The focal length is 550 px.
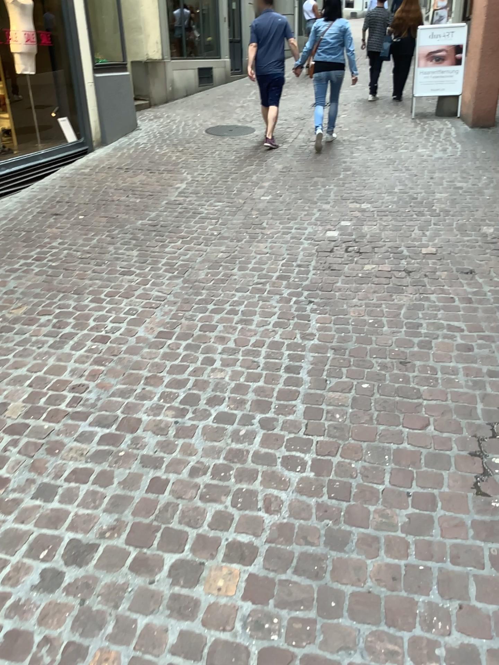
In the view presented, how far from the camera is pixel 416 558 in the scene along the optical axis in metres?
1.73

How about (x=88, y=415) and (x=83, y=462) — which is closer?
(x=83, y=462)

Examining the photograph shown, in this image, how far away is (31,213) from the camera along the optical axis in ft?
16.4

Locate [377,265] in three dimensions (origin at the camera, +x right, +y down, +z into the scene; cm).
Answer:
(86, -40, 370)

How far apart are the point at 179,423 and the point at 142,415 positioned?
0.59ft

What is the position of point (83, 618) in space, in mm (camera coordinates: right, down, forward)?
(-481, 854, 1608)

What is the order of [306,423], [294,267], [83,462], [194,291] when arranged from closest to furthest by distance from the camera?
[83,462] < [306,423] < [194,291] < [294,267]

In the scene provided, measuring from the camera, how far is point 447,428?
2.25 meters

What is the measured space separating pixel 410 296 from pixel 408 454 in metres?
1.38

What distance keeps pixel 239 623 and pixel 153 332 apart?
1762 mm

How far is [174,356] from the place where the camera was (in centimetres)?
284

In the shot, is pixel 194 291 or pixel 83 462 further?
pixel 194 291

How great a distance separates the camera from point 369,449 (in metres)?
2.18

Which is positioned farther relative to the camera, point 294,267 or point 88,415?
point 294,267

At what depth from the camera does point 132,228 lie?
4.53 metres

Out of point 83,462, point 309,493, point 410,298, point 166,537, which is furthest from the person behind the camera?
point 410,298

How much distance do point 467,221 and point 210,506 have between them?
11.1ft

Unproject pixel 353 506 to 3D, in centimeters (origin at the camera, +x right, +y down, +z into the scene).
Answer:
(37, 63, 193)

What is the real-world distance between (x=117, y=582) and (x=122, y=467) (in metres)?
0.51

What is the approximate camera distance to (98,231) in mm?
4504

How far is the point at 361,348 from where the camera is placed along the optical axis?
9.27ft

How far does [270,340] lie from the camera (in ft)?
9.61

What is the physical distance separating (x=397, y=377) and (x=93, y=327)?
5.52ft
